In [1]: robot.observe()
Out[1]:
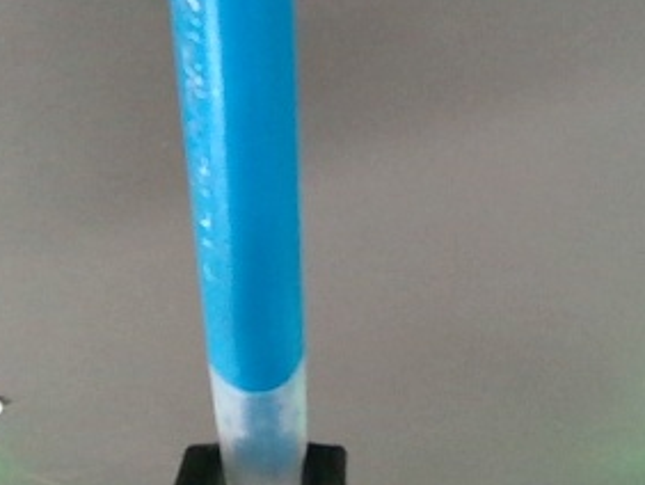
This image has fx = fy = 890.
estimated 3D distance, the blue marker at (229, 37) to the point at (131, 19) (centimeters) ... 27
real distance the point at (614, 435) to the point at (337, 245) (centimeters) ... 28
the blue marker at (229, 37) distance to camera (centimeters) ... 10
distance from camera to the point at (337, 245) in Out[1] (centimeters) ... 47
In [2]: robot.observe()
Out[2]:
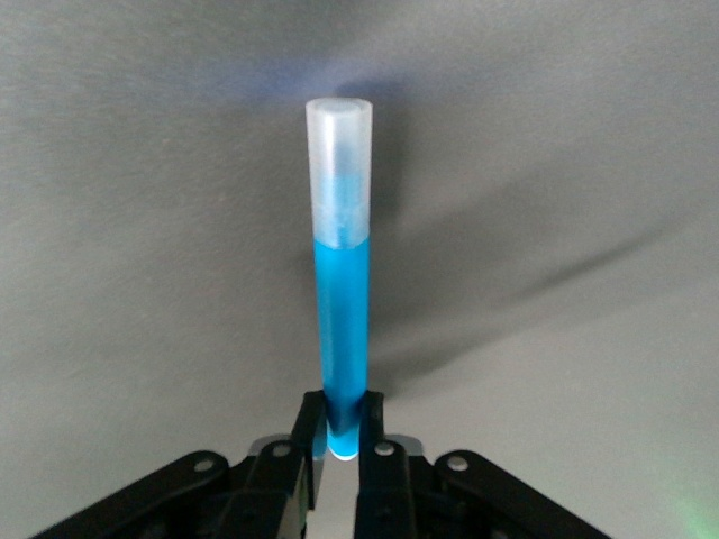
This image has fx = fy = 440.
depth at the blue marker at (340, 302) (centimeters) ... 12
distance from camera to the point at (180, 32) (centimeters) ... 10
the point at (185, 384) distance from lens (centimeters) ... 18
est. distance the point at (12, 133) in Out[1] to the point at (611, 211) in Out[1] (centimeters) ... 29
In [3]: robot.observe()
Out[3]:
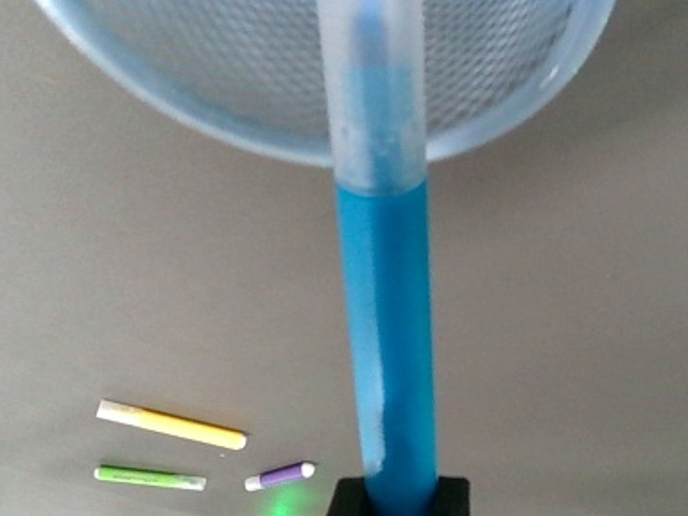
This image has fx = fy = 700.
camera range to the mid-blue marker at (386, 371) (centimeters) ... 13
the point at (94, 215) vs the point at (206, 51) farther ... point at (94, 215)
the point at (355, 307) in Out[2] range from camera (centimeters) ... 12
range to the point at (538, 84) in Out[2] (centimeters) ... 11
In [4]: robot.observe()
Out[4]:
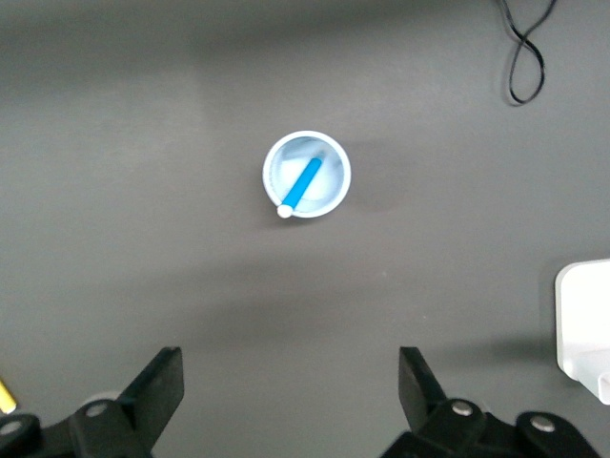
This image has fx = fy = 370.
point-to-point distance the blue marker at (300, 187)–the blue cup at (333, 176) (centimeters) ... 6
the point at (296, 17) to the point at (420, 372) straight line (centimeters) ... 45
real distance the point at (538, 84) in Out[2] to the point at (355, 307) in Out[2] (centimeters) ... 8
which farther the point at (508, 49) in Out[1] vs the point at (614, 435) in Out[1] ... point at (614, 435) in Out[1]
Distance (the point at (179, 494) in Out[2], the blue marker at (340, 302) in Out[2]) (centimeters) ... 6
